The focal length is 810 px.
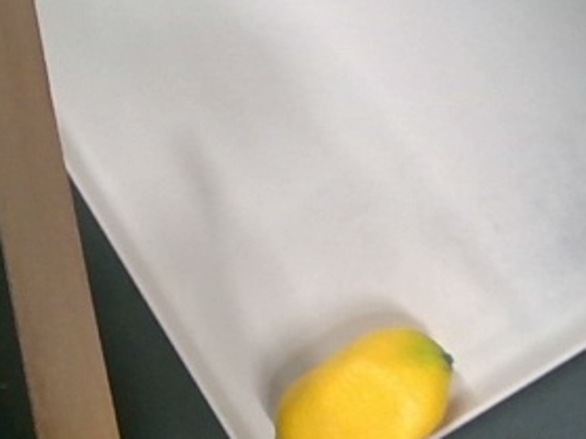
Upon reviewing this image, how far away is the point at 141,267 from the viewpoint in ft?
1.326

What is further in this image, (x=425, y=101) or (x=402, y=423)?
(x=425, y=101)

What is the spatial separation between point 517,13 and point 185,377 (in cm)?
23.4

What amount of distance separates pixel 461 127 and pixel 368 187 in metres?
0.051

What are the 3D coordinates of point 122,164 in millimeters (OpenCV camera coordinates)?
(-85, -28, 406)

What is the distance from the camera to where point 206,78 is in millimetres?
394

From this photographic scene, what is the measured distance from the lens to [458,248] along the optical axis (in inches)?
14.52

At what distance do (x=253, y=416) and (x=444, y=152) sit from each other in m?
0.155

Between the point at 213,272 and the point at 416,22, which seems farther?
the point at 213,272

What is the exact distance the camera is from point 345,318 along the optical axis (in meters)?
0.382

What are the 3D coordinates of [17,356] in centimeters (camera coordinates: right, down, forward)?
(-4.4, 2.2, 13.0)

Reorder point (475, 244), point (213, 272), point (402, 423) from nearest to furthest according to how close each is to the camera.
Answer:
point (402, 423)
point (475, 244)
point (213, 272)

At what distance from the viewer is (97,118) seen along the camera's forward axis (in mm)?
408

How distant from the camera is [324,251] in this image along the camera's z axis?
38.3cm

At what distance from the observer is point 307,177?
1.260 ft

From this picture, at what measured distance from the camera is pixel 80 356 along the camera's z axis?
0.709 ft

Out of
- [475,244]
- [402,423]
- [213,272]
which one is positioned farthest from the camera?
[213,272]

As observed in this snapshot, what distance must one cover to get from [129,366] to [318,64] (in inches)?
6.97

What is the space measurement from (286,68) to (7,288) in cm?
27.0

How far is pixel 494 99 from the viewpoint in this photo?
0.363 m

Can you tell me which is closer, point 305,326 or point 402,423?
point 402,423

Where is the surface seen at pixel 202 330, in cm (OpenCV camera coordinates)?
(-4.4, 5.4, 39.8)

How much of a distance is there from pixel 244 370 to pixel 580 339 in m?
0.156
